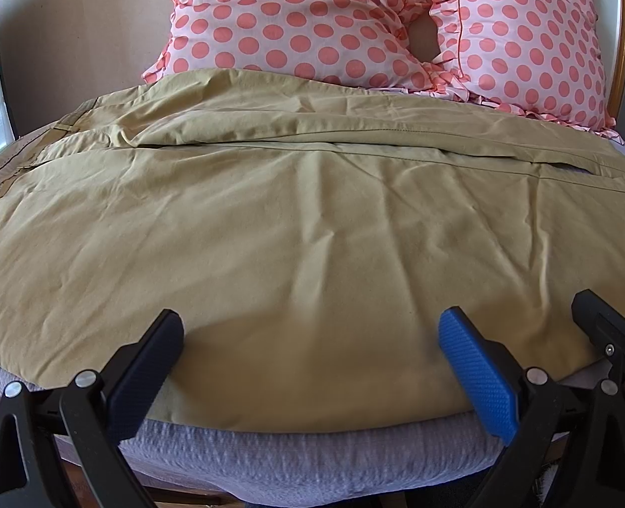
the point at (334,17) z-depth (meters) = 0.358
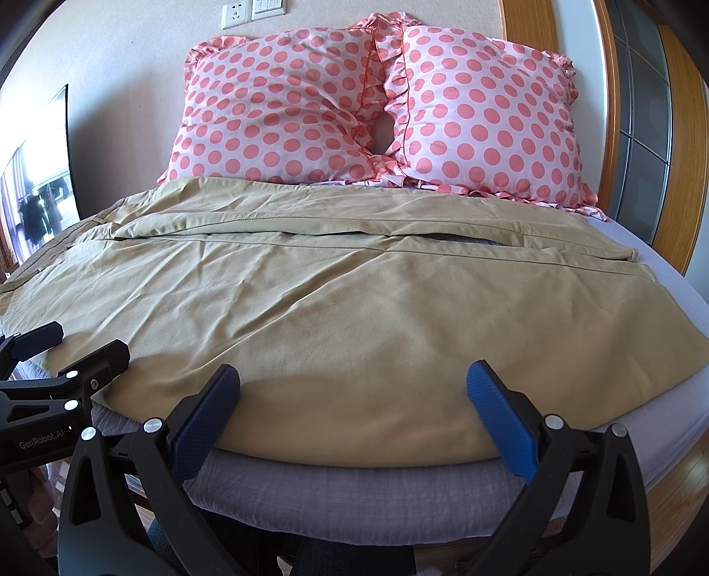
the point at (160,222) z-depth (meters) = 0.262
